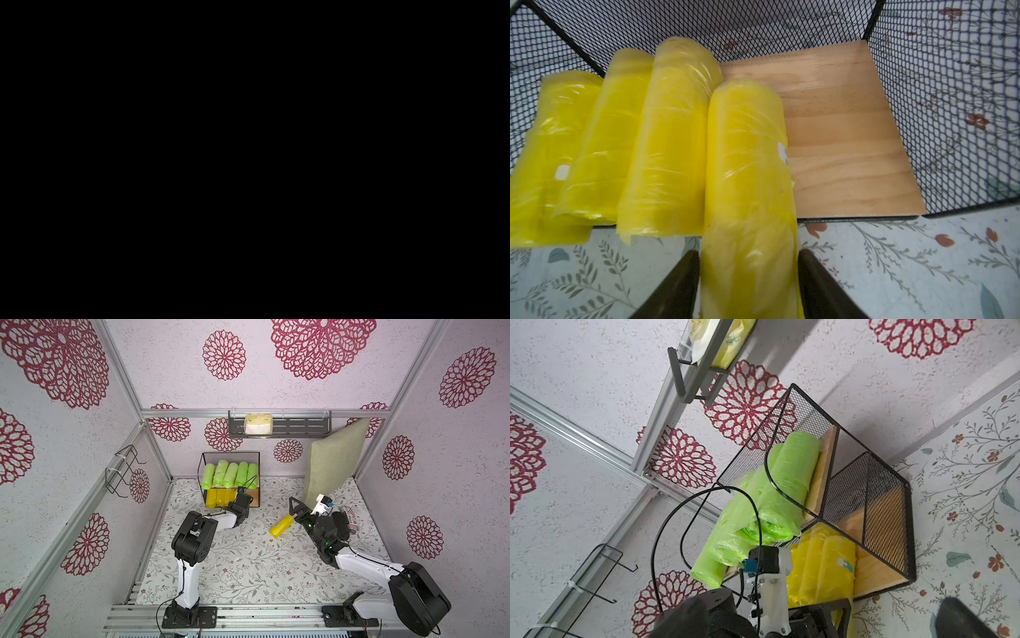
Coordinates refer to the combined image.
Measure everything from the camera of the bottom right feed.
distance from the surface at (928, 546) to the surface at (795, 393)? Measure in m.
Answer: About 0.337 m.
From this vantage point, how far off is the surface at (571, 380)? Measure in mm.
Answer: About 717 mm.
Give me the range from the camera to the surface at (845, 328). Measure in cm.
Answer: About 43.0 cm.
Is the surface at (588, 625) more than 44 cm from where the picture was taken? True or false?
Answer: True.
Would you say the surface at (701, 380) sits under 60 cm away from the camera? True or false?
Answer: True.
